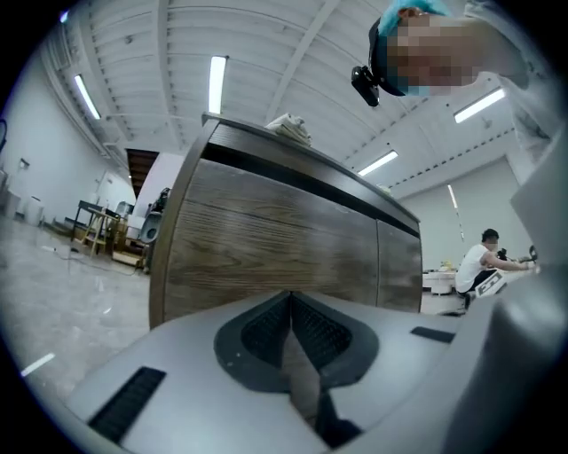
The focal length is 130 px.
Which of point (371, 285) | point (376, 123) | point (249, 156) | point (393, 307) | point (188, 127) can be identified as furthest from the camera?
point (188, 127)

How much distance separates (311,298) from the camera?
9.5cm

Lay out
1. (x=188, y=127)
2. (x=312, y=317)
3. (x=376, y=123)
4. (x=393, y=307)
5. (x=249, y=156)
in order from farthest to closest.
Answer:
(x=188, y=127)
(x=376, y=123)
(x=393, y=307)
(x=249, y=156)
(x=312, y=317)

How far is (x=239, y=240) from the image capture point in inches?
5.93

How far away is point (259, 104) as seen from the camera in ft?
5.605

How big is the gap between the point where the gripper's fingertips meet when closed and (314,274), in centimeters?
8.3

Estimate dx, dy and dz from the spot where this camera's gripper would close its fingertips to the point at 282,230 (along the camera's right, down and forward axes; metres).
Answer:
(-0.012, -0.046, 0.067)

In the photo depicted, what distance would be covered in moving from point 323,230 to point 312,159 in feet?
0.434

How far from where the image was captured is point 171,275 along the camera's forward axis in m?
0.111

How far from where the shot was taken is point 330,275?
0.642ft

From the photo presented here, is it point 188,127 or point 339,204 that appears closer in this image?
point 339,204

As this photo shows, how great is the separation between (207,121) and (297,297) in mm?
260

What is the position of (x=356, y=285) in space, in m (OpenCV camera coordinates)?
(0.127, 0.108, 0.216)

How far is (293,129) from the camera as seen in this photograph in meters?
0.204

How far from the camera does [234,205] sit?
0.156 m

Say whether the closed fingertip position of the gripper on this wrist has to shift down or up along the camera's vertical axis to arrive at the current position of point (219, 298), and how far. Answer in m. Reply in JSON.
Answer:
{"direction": "down", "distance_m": 0.027}

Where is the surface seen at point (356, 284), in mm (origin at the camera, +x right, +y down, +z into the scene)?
(127, 107, 216)

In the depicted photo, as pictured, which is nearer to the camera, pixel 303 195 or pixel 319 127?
pixel 303 195

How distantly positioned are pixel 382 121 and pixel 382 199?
8.499 ft

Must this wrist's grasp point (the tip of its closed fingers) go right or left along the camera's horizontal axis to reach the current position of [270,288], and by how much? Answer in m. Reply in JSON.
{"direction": "left", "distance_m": 0.027}

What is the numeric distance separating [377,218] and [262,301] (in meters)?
0.337

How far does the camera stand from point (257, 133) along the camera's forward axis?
0.193 metres

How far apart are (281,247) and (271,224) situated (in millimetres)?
33

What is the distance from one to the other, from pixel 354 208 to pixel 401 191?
171.30 inches

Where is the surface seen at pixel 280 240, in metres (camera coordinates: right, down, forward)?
(-0.008, 0.020, 0.173)

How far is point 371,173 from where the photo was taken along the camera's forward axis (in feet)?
9.742

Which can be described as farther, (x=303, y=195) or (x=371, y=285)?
(x=371, y=285)
